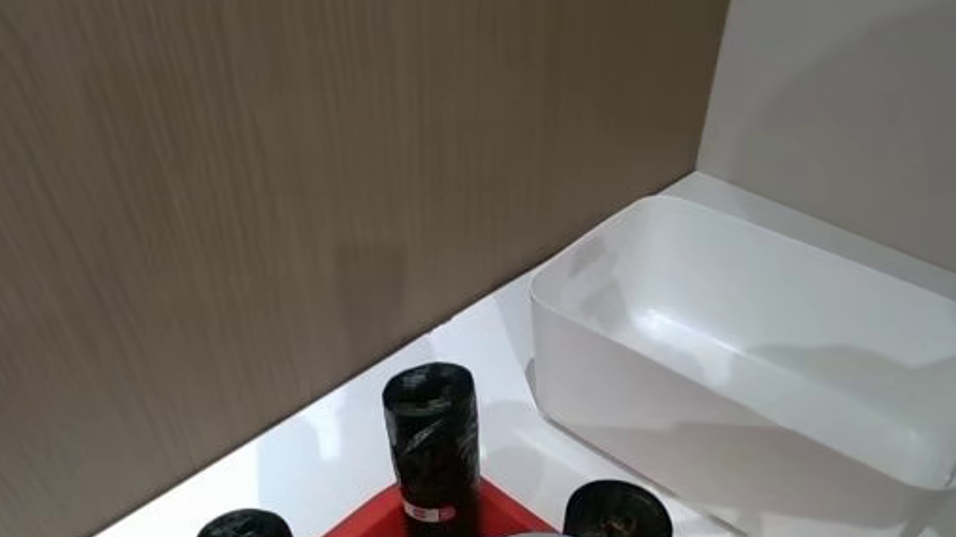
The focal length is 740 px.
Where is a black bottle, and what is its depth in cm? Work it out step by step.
Pixel: (428, 402)
Edges: (398, 476), (478, 462)
Size in the image = √((478 - 398)² + (476 - 462)²) = 81 px
Real size ≈ 4.4 cm
Distance = focal length · real size / size in the image = 740 · 4.4 / 81 = 40.2 cm
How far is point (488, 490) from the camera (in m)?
0.447
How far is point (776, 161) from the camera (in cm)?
83.0
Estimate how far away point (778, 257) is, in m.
0.589
